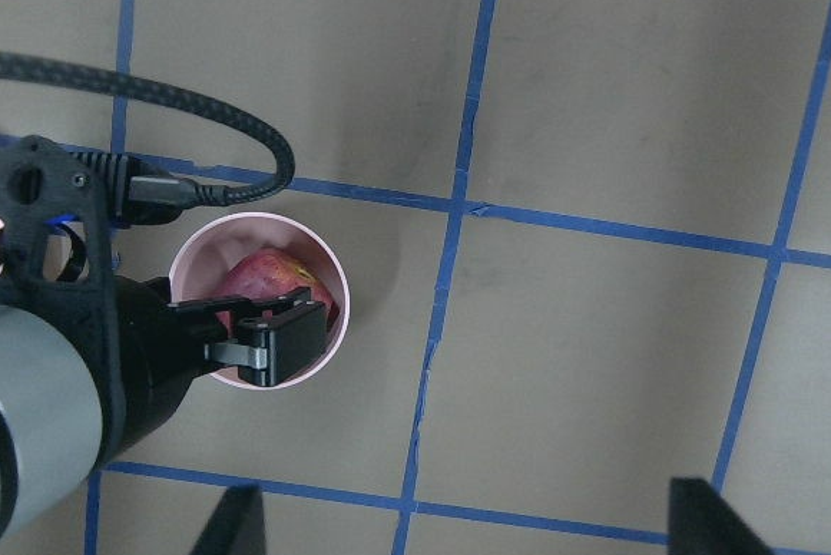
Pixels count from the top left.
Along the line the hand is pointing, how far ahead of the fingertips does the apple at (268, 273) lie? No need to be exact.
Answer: Around 28 cm
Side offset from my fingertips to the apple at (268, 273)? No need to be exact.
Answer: Left: 11 cm
